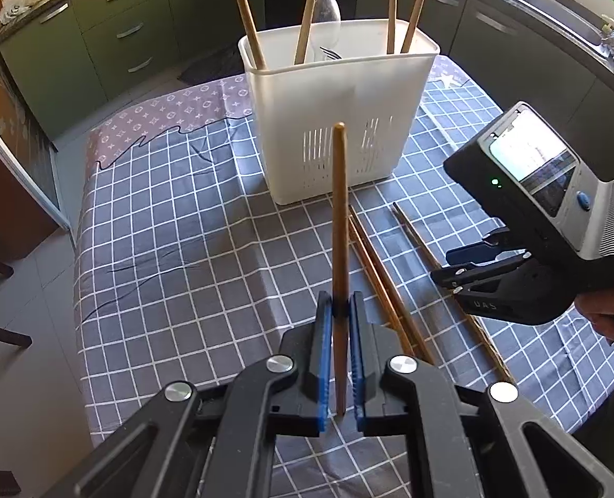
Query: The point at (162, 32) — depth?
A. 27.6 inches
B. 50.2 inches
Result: B. 50.2 inches
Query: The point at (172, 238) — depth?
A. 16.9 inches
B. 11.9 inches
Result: B. 11.9 inches
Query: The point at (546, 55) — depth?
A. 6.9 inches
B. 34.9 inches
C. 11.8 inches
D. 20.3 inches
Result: D. 20.3 inches
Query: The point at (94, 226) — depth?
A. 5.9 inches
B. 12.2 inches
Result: B. 12.2 inches
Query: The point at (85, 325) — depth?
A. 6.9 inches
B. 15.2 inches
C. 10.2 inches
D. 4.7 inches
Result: C. 10.2 inches
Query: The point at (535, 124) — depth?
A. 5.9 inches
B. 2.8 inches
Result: A. 5.9 inches
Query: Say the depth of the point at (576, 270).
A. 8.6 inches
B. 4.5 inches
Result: B. 4.5 inches
